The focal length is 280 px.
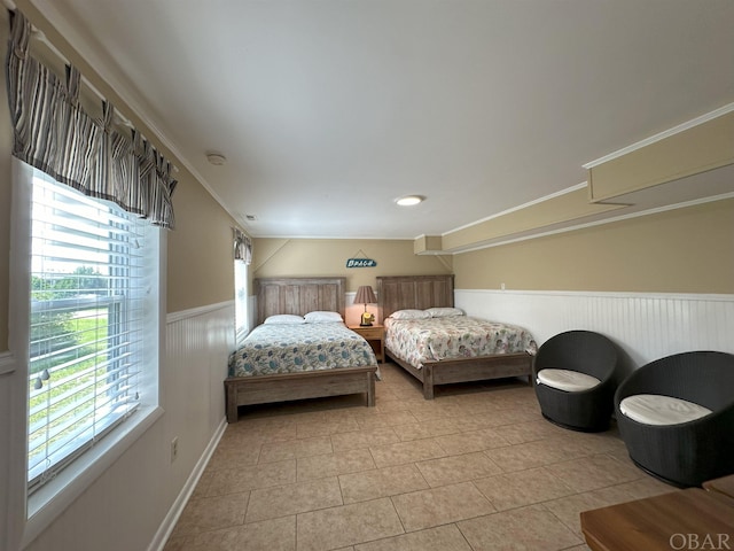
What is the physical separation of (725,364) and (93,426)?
381cm

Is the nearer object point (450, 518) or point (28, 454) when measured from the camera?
point (28, 454)

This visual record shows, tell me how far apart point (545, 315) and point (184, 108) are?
13.6ft

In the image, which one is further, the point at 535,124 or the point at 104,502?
the point at 535,124

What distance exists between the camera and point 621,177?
202cm

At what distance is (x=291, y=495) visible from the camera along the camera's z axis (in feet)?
6.19

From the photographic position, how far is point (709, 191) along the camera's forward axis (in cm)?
202

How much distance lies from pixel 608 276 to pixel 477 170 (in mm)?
1944

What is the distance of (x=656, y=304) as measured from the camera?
8.43ft

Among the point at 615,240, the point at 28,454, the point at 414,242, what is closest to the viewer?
the point at 28,454

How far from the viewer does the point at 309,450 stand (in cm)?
240

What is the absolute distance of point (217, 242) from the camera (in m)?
2.74

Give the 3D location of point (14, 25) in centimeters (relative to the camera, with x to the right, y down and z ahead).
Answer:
(-92, -65, 75)

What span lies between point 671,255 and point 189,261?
393 cm

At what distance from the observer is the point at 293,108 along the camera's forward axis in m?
1.47

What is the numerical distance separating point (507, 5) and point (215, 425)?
129 inches

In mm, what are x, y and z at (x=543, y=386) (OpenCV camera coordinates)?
(1733, 1089, 2805)

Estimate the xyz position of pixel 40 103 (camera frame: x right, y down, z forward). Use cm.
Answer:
(-94, -49, 82)

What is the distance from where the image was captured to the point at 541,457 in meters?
2.26

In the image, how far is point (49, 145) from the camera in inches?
33.0

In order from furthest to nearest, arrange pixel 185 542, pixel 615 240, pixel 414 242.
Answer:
pixel 414 242, pixel 615 240, pixel 185 542

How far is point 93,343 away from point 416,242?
493 cm

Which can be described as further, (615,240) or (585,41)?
(615,240)
